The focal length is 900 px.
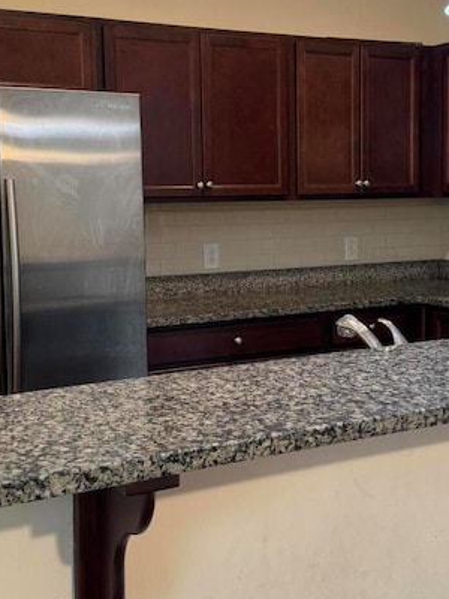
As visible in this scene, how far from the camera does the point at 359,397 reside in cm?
148

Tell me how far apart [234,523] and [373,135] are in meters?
3.05

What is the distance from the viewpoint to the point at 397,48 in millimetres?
4293

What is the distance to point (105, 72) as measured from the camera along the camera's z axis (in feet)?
12.1

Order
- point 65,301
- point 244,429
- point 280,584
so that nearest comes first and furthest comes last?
point 244,429, point 280,584, point 65,301

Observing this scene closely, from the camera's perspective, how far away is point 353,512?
1.63 m

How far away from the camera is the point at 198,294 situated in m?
4.24

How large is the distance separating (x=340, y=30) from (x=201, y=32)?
96 centimetres

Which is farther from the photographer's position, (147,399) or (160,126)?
(160,126)

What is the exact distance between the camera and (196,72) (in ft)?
12.6

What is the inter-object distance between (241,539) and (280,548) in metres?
0.08

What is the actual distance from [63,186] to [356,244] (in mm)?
2065

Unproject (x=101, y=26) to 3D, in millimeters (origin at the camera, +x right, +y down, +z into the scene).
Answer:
(-499, -1107, 3638)

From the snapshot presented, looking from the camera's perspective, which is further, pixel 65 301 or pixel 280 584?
pixel 65 301

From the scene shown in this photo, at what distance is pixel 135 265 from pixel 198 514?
174 cm

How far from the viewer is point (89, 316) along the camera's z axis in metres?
3.10

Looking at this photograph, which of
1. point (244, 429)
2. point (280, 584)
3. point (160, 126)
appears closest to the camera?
point (244, 429)

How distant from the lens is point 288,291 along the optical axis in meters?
4.42

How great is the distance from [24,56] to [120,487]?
258 cm

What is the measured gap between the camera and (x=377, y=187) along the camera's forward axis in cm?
430

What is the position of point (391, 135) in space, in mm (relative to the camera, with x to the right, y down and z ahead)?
(812, -798, 4320)

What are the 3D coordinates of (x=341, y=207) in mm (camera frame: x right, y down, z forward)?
(607, -476, 4615)

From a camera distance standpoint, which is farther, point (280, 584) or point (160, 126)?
point (160, 126)
